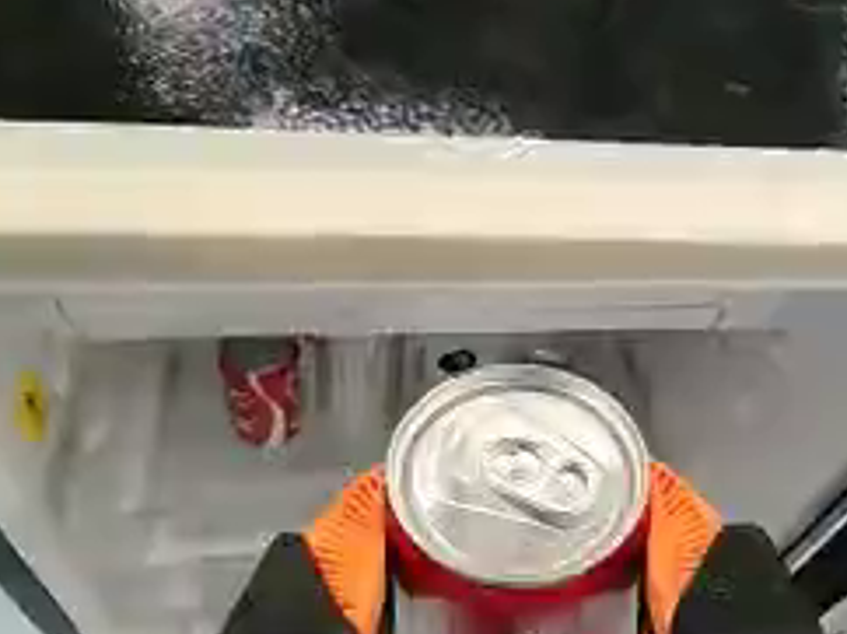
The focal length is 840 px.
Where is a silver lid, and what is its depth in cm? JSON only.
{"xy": [519, 464], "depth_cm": 17.6}
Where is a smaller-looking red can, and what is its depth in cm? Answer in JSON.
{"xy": [260, 373], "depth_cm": 57.9}
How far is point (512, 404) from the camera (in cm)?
18.5
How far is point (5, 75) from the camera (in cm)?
28.4
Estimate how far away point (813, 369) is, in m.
0.464
